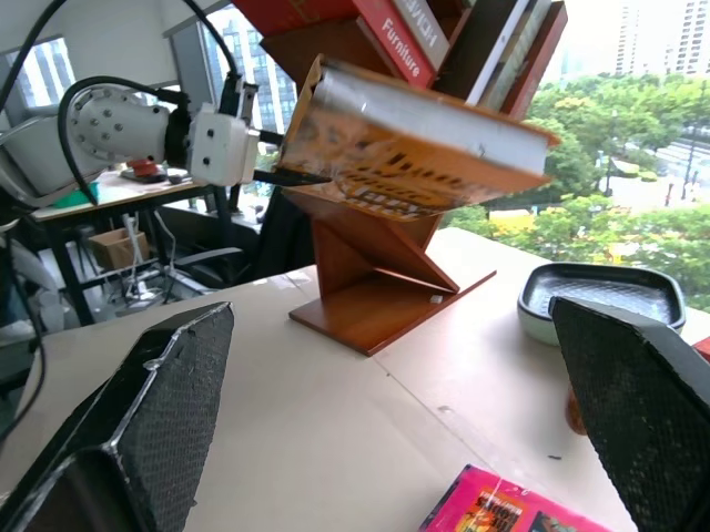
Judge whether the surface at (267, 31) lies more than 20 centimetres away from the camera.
Yep
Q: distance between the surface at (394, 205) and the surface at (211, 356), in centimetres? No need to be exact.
32
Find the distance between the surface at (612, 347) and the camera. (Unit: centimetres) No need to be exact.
8
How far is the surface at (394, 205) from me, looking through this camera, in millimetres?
396
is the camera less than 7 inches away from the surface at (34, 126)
Nope
